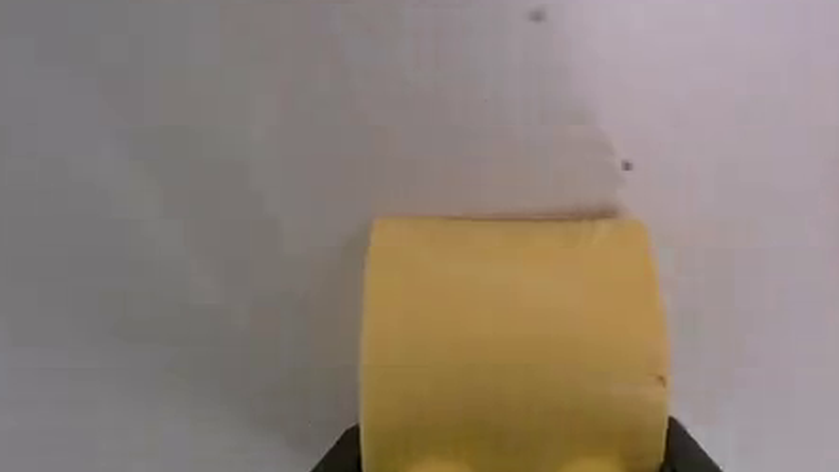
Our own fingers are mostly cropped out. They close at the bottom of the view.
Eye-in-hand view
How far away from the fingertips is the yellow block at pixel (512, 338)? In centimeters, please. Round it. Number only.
3
